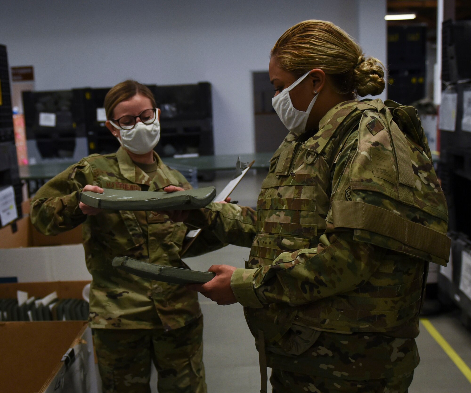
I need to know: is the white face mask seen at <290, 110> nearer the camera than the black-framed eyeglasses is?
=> Yes.
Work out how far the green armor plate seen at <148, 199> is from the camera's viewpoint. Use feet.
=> 5.0ft.
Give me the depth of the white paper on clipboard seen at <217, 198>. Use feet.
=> 6.1ft.
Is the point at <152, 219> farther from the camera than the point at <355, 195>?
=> Yes.
